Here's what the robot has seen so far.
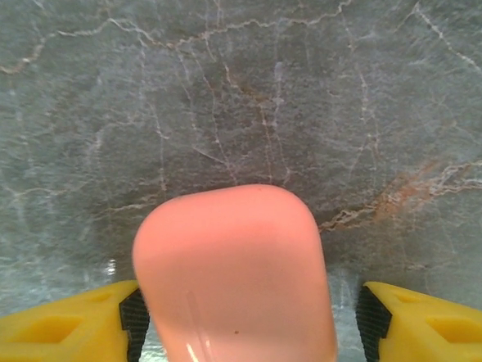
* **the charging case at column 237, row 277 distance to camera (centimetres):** 7.3
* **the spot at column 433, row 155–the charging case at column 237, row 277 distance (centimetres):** 5.6
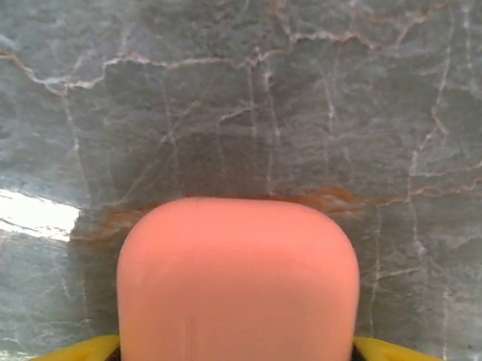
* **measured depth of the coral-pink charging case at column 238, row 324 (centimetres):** 7.3
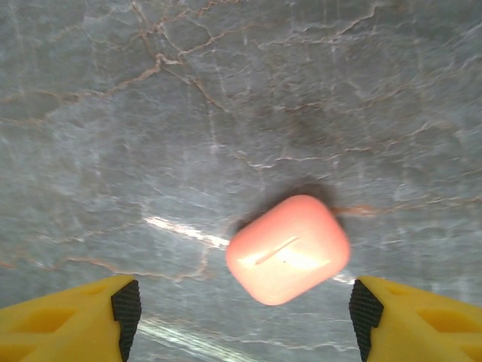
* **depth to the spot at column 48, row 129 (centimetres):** 17.4
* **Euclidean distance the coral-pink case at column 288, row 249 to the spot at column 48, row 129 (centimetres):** 15.5
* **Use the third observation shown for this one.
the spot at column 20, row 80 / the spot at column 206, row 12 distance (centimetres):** 11.8
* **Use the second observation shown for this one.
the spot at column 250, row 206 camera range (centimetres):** 7.7
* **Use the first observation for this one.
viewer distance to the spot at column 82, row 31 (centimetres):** 7.6
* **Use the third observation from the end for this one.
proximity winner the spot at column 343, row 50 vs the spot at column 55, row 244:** spot at column 343, row 50
